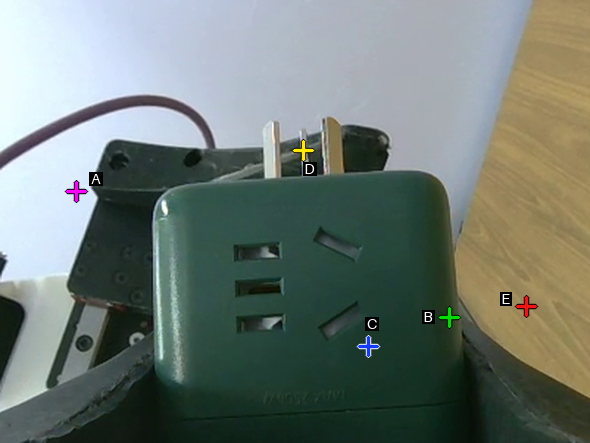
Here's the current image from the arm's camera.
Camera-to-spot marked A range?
Approximately 0.734 m.
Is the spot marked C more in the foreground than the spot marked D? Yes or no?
Yes.
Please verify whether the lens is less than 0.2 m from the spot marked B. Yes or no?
Yes.
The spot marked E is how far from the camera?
Approximately 0.588 m.
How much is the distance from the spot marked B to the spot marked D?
Approximately 0.069 m.
